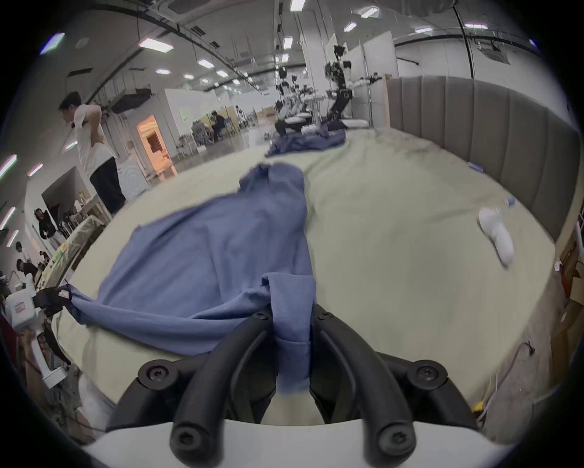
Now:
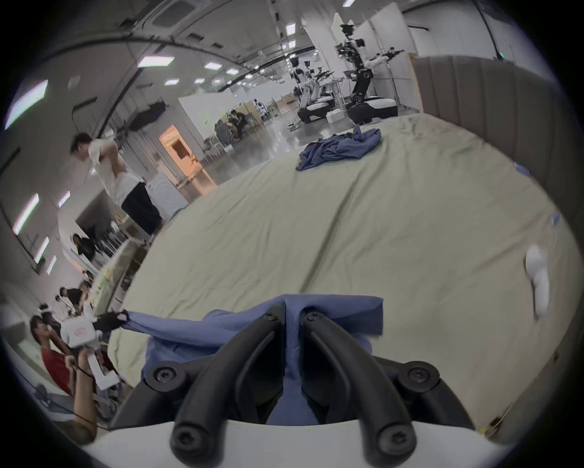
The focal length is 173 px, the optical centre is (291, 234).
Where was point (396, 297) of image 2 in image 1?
[349, 234]
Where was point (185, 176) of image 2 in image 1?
[154, 170]
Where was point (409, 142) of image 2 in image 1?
[370, 143]
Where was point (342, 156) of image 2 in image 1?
[307, 147]
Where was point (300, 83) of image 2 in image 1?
[283, 95]
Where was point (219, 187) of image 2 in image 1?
[187, 172]
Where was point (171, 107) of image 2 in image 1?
[156, 96]
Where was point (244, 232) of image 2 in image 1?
[205, 199]
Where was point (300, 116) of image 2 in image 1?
[277, 128]
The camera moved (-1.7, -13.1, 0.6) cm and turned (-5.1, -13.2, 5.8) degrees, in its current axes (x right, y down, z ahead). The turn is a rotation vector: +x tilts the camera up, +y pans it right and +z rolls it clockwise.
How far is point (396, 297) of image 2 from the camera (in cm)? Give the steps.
In image 1: (349, 234)
Lens distortion: too large to triangulate
Estimated depth: about 22.5 cm
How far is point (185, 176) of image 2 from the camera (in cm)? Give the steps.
In image 1: (154, 170)
Lens distortion: too large to triangulate
Estimated depth: about 632.9 cm
